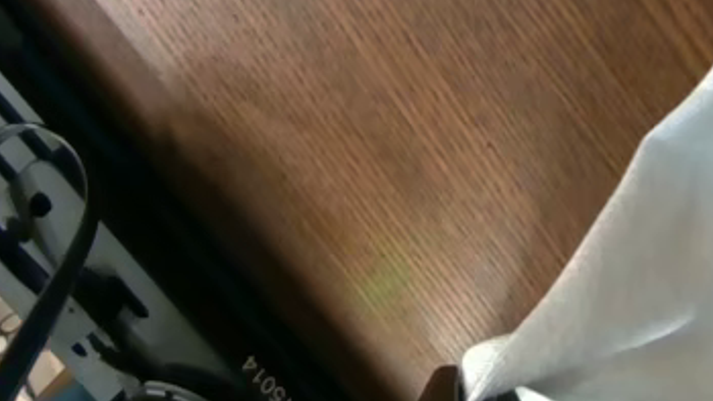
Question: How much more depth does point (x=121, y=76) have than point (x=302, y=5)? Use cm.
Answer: Approximately 4.2 centimeters.

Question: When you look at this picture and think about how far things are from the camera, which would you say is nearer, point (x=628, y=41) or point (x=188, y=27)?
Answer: Point (x=628, y=41).

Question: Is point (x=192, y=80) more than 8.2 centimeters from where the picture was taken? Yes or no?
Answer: Yes.

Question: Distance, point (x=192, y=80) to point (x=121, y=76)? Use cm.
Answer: Approximately 2.6 centimeters.

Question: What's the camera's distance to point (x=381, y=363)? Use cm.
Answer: Approximately 21.0 centimeters.

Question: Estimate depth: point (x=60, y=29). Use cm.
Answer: Approximately 20.8 centimeters.

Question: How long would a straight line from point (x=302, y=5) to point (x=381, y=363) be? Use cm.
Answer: Approximately 11.1 centimeters.

